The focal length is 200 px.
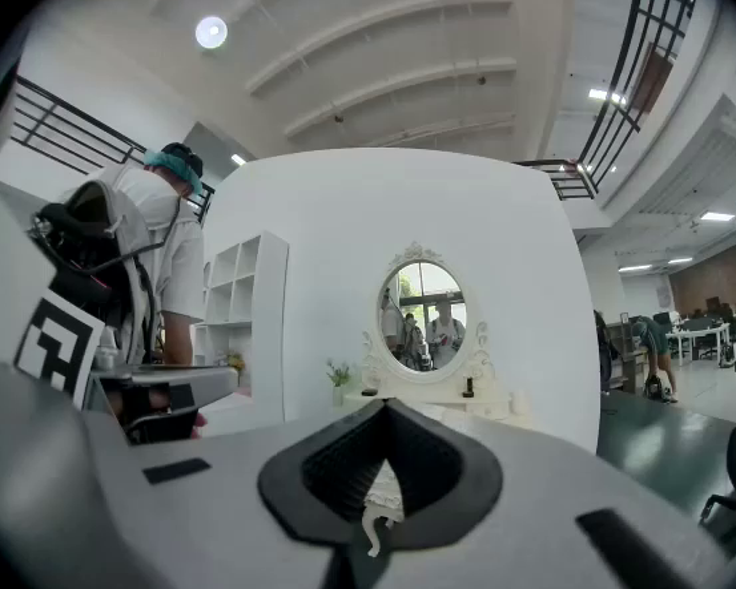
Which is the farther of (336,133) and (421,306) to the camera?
(336,133)

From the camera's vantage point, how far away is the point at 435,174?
3.687 ft

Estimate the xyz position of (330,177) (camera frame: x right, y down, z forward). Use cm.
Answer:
(-30.3, -92.3, 146.1)

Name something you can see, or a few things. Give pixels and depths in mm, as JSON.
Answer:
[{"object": "table", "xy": [458, 399], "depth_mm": 724}]

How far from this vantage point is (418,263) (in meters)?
1.046

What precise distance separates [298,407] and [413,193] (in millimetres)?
1507

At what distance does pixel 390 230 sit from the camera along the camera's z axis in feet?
3.722

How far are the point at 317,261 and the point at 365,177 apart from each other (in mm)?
687

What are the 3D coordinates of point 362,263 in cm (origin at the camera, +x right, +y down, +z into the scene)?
(-3.2, -17.7, 115.3)

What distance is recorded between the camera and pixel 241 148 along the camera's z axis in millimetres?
3585

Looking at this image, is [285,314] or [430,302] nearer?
[430,302]

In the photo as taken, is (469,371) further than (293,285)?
No

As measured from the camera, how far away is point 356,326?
3.553ft

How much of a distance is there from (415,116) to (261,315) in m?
5.072

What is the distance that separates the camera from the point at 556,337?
27.43 inches

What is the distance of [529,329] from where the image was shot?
0.755 metres

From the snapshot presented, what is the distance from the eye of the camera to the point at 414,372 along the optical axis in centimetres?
90.1

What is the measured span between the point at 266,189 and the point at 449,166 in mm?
1687
